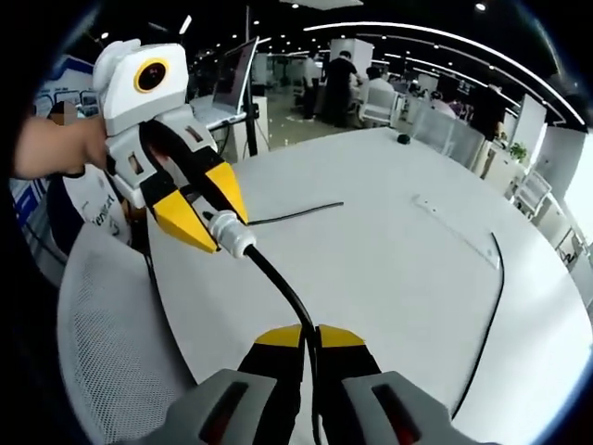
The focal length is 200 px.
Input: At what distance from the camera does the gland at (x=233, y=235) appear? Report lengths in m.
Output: It's 0.105 meters away.
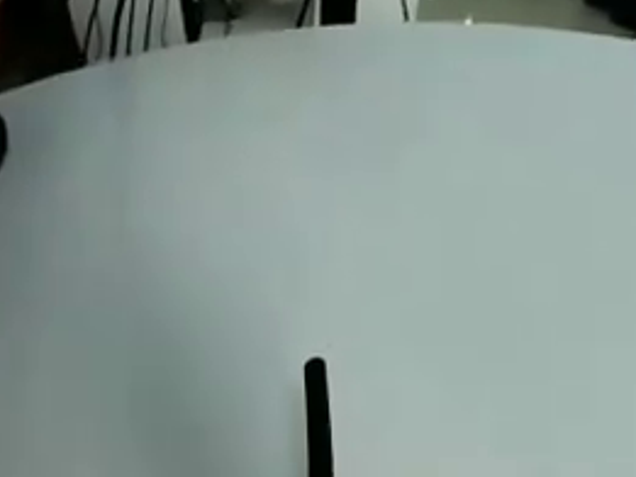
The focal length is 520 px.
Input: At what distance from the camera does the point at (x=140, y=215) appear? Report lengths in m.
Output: It's 0.208 meters away.
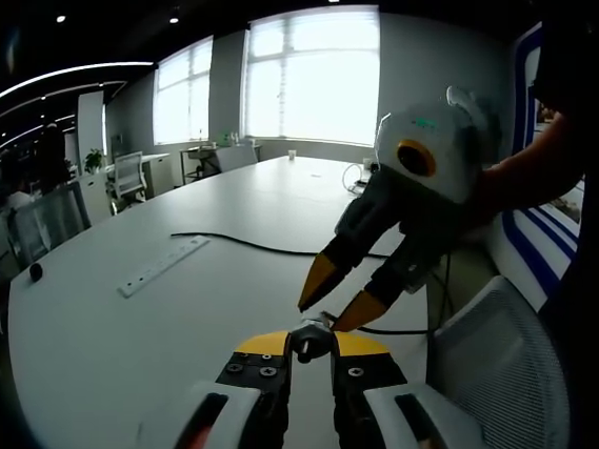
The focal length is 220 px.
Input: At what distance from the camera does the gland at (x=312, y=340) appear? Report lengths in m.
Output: It's 0.104 meters away.
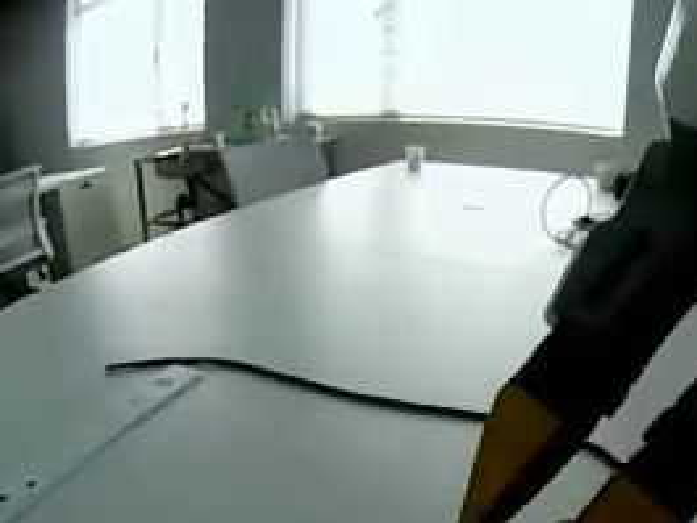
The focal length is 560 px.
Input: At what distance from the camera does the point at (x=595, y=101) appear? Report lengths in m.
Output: It's 2.148 meters away.
